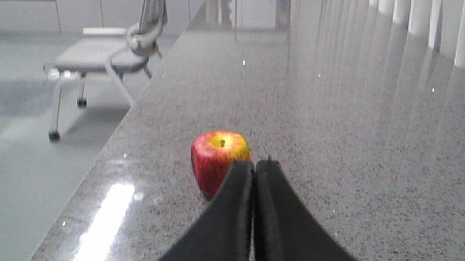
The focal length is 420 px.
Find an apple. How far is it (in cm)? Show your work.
Position in the image: (217, 148)
Edges: (195, 175), (238, 134)
Span in the image = sqrt((238 - 195)^2 + (175 - 134)^2) = 59 px
Physical span: about 6.8 cm
Depth = focal length * physical span / span in the image = 420 * 6.8 / 59 = 48.4 cm
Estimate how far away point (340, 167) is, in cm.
54.9
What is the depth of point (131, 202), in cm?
47.0
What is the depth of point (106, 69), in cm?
222.3
